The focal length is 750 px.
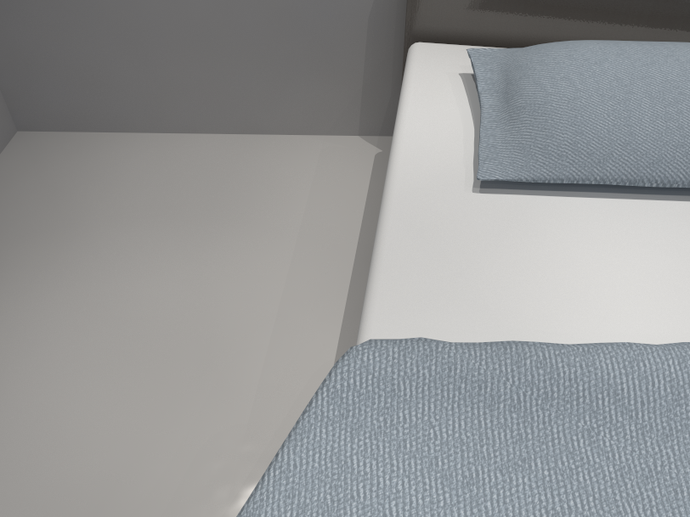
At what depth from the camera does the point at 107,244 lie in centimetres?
207

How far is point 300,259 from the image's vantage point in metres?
2.03

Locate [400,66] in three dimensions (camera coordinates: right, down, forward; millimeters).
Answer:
(159, -550, 2186)

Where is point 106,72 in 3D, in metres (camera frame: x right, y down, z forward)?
(-0.71, -0.55, 2.23)

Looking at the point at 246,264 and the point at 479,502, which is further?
the point at 246,264

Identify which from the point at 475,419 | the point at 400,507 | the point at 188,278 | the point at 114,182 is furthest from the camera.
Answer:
the point at 114,182

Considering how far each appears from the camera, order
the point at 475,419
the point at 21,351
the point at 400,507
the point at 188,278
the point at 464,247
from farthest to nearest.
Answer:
the point at 188,278
the point at 21,351
the point at 464,247
the point at 475,419
the point at 400,507

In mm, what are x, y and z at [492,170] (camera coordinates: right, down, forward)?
(303, -181, 1570)

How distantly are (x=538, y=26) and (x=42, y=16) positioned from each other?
1343mm

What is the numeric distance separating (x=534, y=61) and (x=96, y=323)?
1220mm

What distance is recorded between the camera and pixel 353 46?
214 centimetres

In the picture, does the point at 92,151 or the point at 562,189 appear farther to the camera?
the point at 92,151

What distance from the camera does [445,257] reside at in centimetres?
147

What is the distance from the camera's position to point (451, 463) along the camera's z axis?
3.72 ft

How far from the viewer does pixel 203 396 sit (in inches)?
68.8

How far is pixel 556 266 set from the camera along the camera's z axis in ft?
4.76

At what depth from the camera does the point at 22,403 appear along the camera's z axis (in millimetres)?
1735

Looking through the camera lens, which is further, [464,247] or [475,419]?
[464,247]

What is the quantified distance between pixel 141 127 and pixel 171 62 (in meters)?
0.28

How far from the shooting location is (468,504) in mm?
1100

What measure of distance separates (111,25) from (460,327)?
4.55 ft

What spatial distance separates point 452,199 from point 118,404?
90 cm

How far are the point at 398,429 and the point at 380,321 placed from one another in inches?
9.8
